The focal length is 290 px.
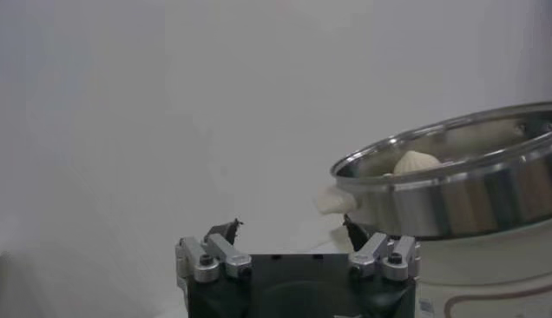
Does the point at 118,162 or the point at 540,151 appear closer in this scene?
the point at 540,151

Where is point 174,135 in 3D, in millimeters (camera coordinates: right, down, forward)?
(-225, -53, 637)

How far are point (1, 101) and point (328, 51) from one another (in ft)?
2.279

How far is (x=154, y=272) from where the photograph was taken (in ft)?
2.143

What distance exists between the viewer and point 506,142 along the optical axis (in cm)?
42.3

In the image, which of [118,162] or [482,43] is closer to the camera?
[118,162]

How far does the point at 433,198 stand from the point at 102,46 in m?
0.666

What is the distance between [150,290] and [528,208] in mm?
703

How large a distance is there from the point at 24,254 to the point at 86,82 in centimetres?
38.5

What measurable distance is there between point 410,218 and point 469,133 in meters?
0.253

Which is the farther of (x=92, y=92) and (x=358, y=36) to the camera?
(x=358, y=36)

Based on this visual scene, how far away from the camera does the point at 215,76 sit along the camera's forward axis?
0.642 m

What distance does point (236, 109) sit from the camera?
2.152 feet

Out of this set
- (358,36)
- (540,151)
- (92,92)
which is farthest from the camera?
(358,36)

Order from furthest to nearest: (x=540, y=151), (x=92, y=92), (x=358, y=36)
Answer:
(x=358, y=36)
(x=92, y=92)
(x=540, y=151)

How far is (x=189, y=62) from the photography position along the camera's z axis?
24.80 inches

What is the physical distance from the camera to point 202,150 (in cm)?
65.0

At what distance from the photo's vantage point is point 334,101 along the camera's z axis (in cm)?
68.9

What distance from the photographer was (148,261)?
649 mm

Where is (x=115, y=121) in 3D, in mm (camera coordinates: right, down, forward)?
(-346, -81, 612)

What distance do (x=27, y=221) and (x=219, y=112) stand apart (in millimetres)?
461

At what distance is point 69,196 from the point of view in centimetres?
60.7

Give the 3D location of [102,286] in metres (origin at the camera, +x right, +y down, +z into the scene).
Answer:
(-0.388, 0.284, 0.634)
